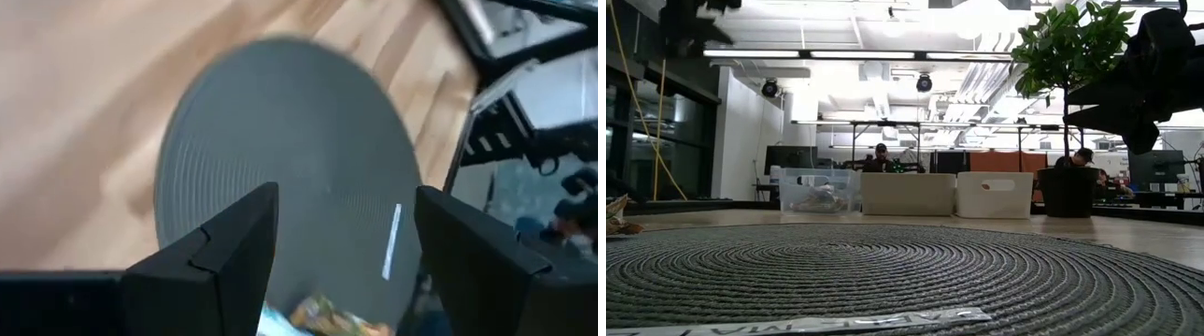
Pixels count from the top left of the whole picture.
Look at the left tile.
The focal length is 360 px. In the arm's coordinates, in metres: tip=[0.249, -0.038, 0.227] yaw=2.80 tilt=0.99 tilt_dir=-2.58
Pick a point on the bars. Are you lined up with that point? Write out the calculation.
Bars: pixel (336, 317)
Spot straight below the gripper: (128, 247)
Gap right in the image ≈ 0.197 m
Gap up in the image ≈ -0.059 m
Image right, in the arm's axes = (cos(yaw), sin(yaw)) = (cos(2.80), sin(2.80)) = (-0.942, 0.335)
Image up, in the arm's axes = (-sin(yaw), cos(yaw)) = (-0.335, -0.942)
Move = gap right × image right + gap up × image up = 0.197 × (-0.942, 0.335) + (-0.059) × (-0.335, -0.942) = (-0.166, 0.122) m
New position = tip + move = (0.249, -0.038) + (-0.166, 0.122) = (0.083, 0.084) m
Distance to move = √((-0.166)² + 0.122²) = 0.206 m
Lined up (within 0.02 m)? 0.206 ≥ 0.02, so no
